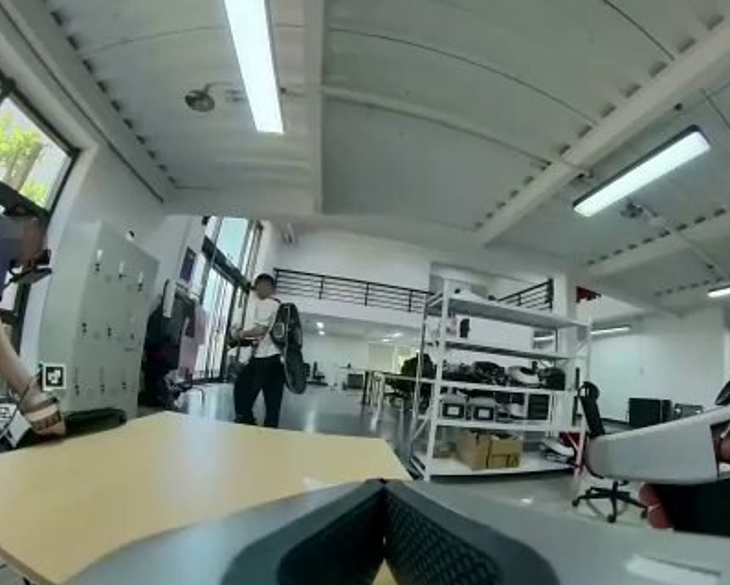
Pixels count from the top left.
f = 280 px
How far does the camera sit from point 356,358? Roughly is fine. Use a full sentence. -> The depth of point 356,358 is 5.0 m.
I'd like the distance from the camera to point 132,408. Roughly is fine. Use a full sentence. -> In camera coordinates, point 132,408 has a depth of 2.0 m.
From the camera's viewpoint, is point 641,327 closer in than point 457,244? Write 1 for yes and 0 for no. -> 0
